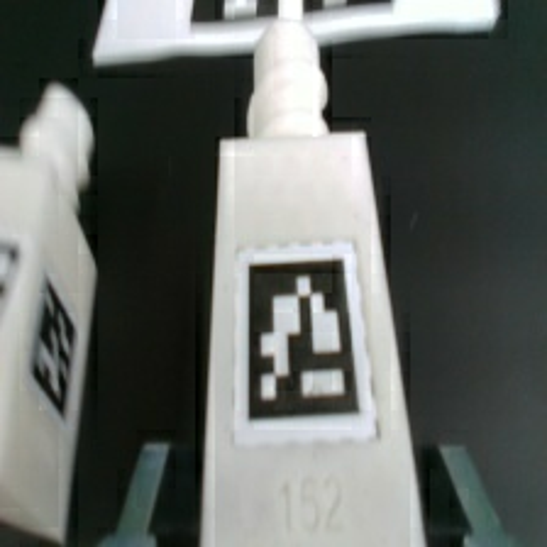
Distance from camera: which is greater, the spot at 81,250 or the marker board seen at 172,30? The marker board seen at 172,30.
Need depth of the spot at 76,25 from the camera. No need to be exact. About 22 centimetres.
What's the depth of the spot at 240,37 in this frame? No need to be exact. About 20 centimetres.
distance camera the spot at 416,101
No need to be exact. About 18 centimetres.
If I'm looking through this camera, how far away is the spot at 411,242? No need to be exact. About 15 centimetres.
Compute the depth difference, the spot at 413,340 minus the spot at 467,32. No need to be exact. About -5 centimetres.
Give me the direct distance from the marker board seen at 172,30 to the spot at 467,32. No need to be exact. About 15 centimetres.
